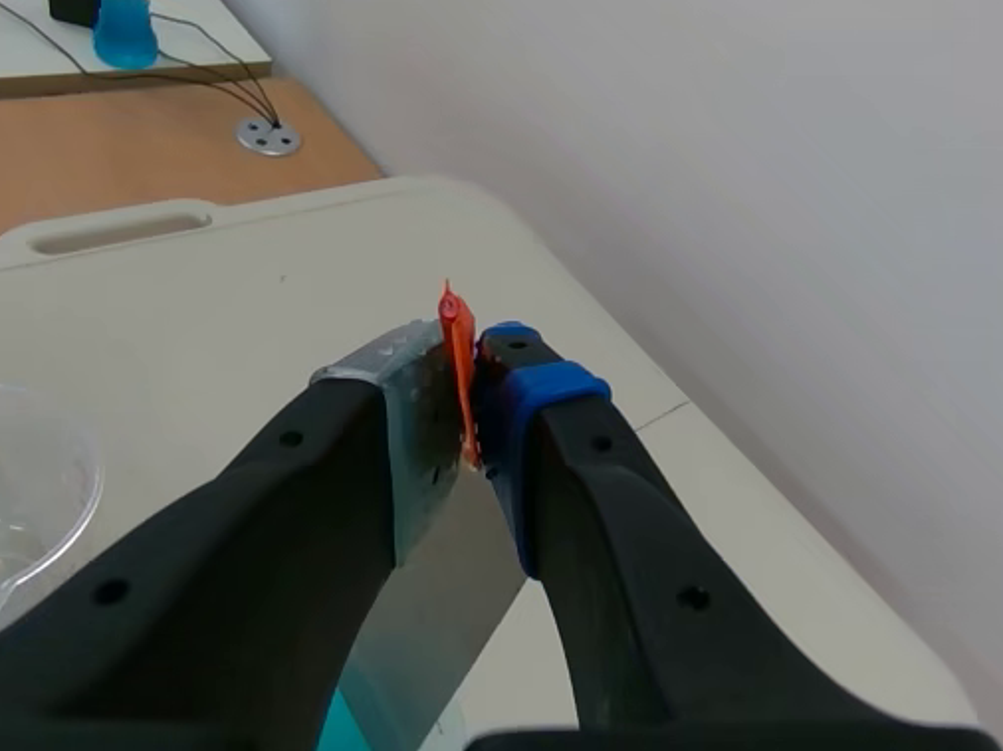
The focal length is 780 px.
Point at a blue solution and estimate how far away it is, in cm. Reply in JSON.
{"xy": [125, 42], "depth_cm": 89.2}
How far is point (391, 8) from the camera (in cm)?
85.1
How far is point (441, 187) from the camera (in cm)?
60.2
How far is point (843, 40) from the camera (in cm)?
52.8
